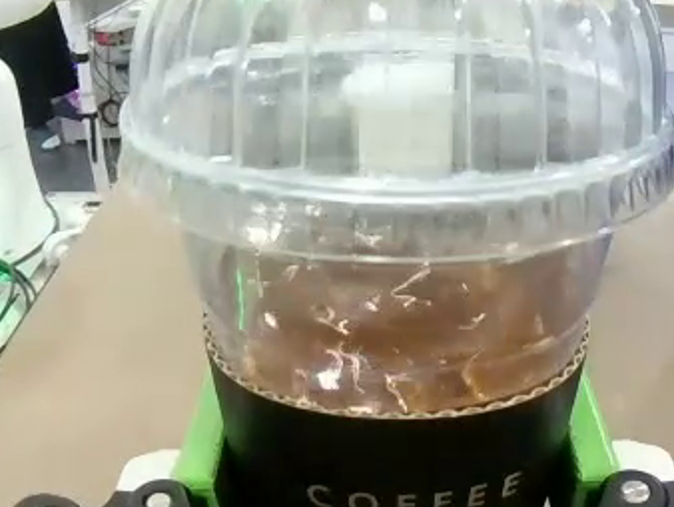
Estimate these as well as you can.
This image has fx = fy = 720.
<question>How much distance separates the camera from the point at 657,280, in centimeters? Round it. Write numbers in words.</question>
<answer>fifty-four centimetres</answer>
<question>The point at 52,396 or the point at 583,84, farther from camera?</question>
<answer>the point at 52,396</answer>
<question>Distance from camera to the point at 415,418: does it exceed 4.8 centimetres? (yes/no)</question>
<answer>yes</answer>
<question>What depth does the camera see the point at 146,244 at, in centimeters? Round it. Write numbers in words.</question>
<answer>sixty-three centimetres</answer>
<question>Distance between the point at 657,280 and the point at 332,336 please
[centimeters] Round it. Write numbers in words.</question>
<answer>fifty-one centimetres</answer>
